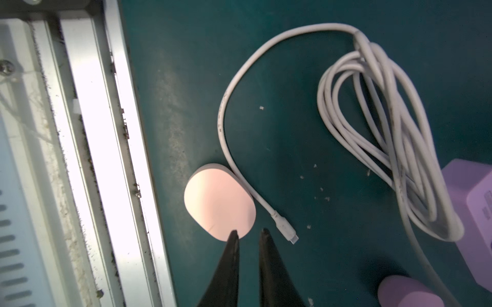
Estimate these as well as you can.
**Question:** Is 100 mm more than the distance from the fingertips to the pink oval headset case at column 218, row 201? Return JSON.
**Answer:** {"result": true}

